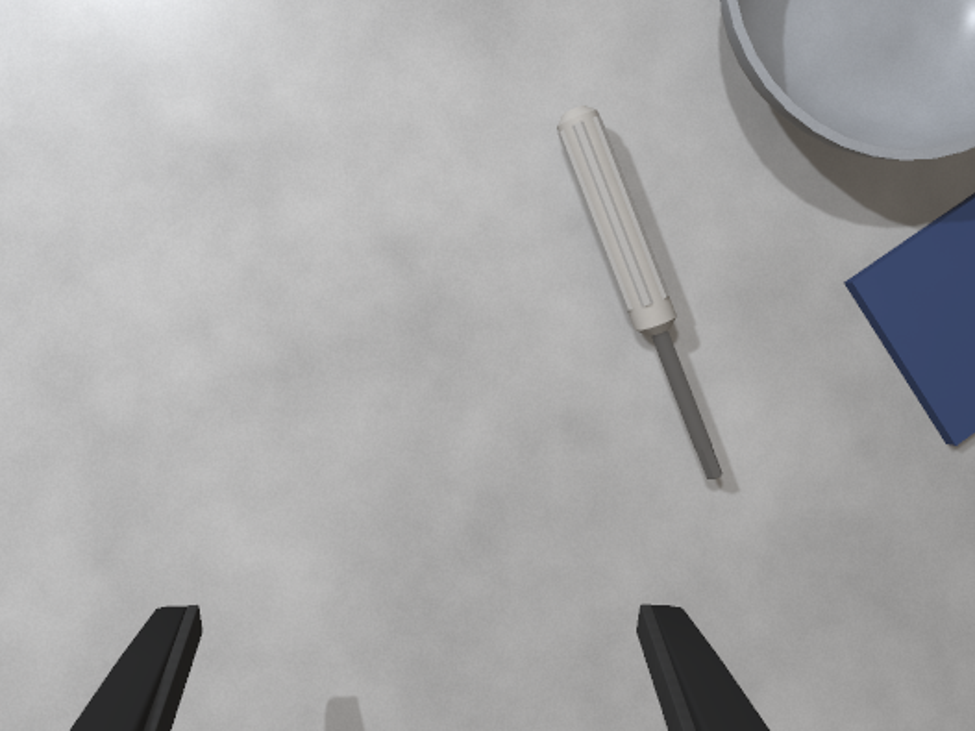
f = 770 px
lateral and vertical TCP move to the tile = Right 17.4 centimetres, then up 1.4 centimetres.
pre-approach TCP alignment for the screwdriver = Right 6.4 centimetres, then up 3.6 centimetres.
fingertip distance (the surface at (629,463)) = 11.6 centimetres.
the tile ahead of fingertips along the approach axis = 11.3 centimetres.
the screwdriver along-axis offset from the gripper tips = 10.4 centimetres.
